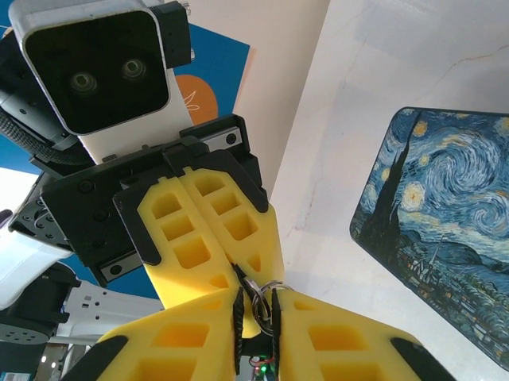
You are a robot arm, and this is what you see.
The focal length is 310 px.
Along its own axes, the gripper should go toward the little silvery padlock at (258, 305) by 0.000 m to the right and 0.001 m down.
